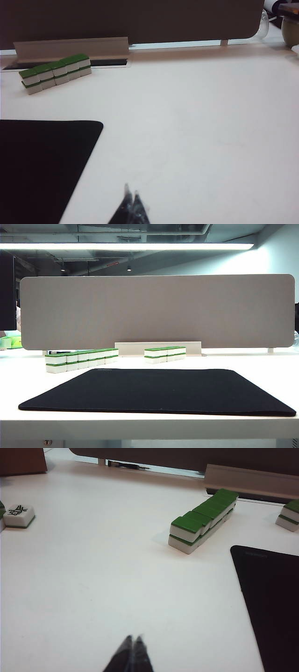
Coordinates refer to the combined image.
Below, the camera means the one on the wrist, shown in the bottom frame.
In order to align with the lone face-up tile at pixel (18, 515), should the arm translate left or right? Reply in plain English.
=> Going by the photo, left.
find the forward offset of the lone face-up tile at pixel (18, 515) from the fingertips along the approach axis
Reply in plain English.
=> Something like 26.7 cm.
